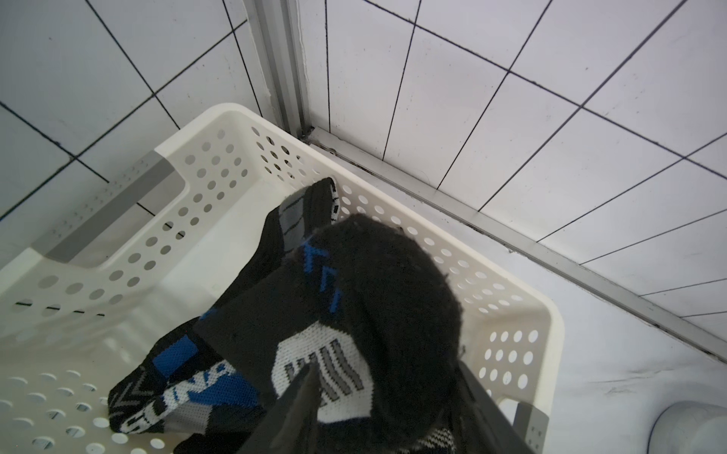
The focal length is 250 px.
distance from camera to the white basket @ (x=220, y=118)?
0.200m

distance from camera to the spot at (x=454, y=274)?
0.211m

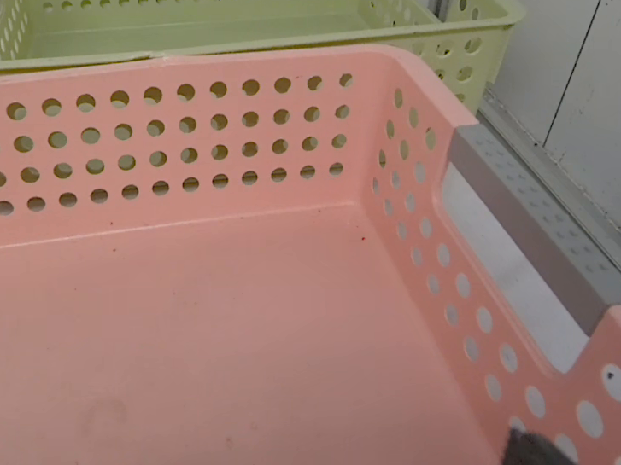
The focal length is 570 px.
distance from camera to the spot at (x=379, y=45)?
0.266m

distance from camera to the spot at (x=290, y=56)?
0.253m

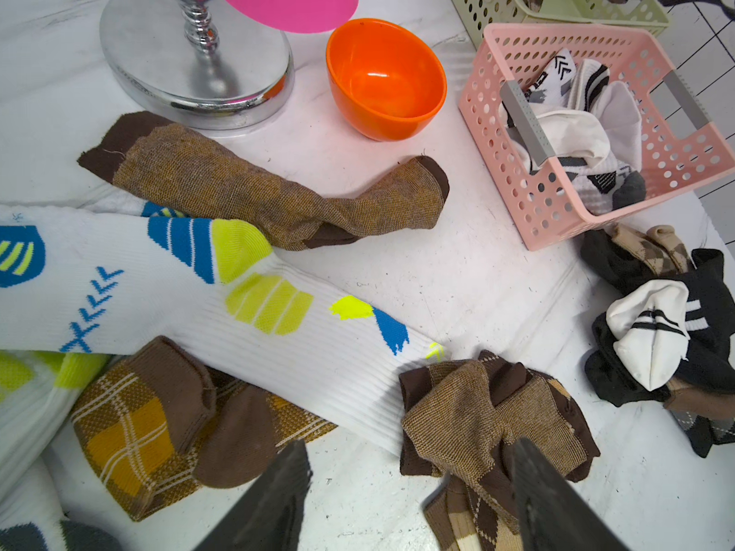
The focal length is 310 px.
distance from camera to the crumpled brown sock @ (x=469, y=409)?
0.203m

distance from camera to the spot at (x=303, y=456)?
0.086m

